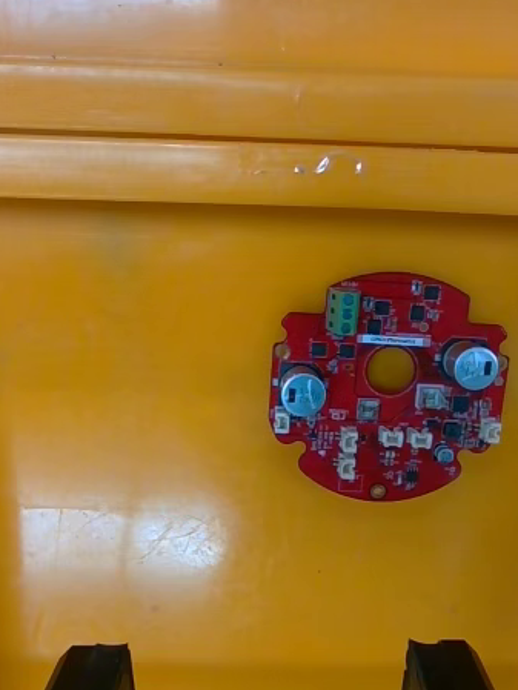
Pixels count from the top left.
Input: Roughly how far is the round red circuit board at x=385, y=384 from the spot at pixel x=39, y=570 in the actual scene? No need to be exact. Spell it out.
Output: One hundred seventy-seven millimetres.
Input: How far is the spot at pixel x=401, y=119 from where the picture was taken? No need to be exact. Spell it out.
Output: One hundred forty-eight millimetres.
Input: What's the camera's distance to the round red circuit board at x=385, y=384? No need to be exact. Spell it out.
Output: Two hundred thirty-two millimetres.
Input: The spot at pixel x=234, y=254 vs the spot at pixel x=9, y=544: is the first one farther from the camera? (Y/N)
Output: N.
Input: Between the spot at pixel x=120, y=626 and the spot at pixel x=400, y=119, how far is it? No need to be exact. Spell it out.
Output: Two hundred fifty-two millimetres.
Input: Who's closer to the camera, the spot at pixel x=39, y=570 or the spot at pixel x=420, y=199?
Output: The spot at pixel x=420, y=199.
Input: Need depth of the spot at pixel x=400, y=119 from the camera. No need to be exact. Spell it out.
Output: One hundred forty-eight millimetres.
